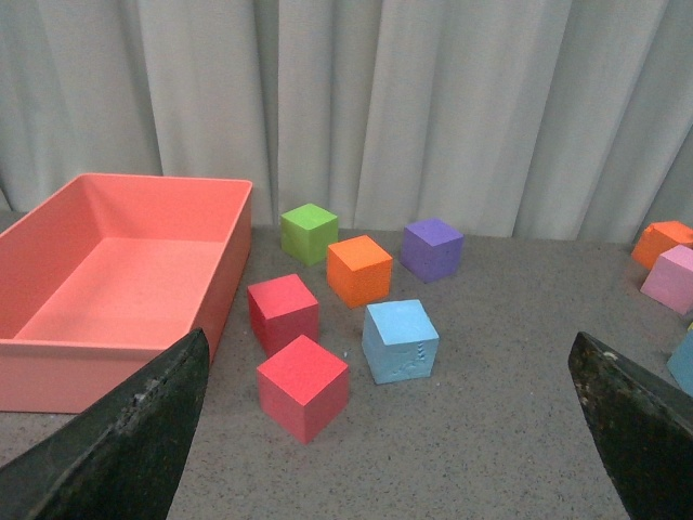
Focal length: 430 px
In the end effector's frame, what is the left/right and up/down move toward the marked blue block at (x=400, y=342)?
Right 0.043 m / down 0.208 m
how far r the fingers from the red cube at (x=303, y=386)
About 0.286 m
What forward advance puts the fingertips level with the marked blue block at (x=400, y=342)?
About 0.248 m
